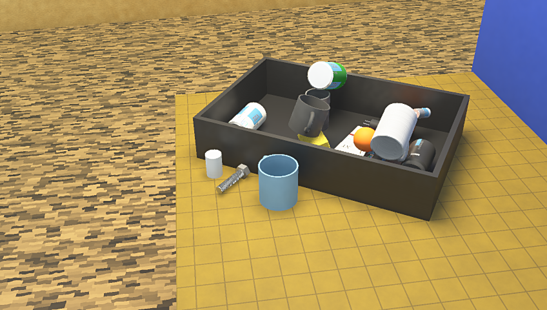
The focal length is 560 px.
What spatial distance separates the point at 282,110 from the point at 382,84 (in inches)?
11.78

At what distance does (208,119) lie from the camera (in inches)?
54.54

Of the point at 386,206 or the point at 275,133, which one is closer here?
the point at 386,206

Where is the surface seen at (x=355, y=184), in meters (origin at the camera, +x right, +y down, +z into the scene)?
(0.185, 0.067, 1.278)

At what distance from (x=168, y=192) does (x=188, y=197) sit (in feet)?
4.906

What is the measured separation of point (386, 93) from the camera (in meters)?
1.562

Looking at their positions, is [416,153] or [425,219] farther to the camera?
[416,153]

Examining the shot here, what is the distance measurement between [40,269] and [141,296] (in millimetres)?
478

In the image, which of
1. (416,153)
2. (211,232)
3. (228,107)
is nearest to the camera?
(211,232)

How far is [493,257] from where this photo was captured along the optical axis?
1148 mm

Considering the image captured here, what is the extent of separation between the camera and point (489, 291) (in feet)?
3.519

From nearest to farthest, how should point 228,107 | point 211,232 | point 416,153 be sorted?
point 211,232
point 416,153
point 228,107

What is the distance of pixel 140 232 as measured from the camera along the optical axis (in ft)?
8.344

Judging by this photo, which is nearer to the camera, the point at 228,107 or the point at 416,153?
the point at 416,153

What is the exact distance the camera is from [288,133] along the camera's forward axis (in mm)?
1548

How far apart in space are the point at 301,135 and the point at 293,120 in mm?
76

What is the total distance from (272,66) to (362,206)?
1.918ft

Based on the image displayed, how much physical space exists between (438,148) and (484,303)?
0.523 m

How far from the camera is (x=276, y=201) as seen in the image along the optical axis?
49.71 inches

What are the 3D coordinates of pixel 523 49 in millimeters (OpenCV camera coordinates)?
(691, -292, 1559)

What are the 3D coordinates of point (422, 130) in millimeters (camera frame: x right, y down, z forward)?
(411, -67, 1552)

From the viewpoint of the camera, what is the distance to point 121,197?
2.752 m

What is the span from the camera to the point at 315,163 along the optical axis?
51.11 inches
